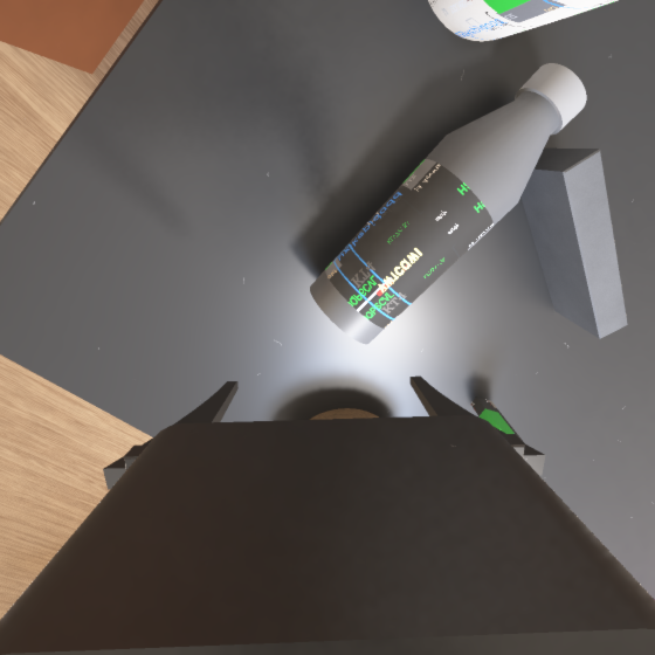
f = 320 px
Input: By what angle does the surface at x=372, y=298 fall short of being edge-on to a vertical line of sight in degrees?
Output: approximately 81 degrees
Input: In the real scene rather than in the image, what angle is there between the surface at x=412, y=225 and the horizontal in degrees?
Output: approximately 37 degrees
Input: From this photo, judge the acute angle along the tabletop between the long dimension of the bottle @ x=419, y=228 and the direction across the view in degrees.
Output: approximately 48 degrees
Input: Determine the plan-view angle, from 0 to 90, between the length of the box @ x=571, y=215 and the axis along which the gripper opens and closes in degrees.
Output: approximately 58 degrees
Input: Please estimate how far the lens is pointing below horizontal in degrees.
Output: approximately 60 degrees
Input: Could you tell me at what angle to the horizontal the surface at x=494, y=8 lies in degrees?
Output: approximately 85 degrees
